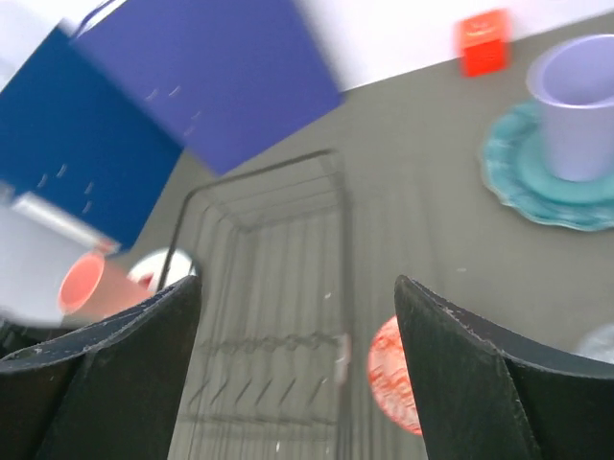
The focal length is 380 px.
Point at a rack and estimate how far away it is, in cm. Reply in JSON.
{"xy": [267, 230], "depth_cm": 60.6}
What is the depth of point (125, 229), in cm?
74.5
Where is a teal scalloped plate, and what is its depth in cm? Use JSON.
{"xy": [514, 172], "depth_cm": 44.7}
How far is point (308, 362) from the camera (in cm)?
46.1
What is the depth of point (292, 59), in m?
0.597
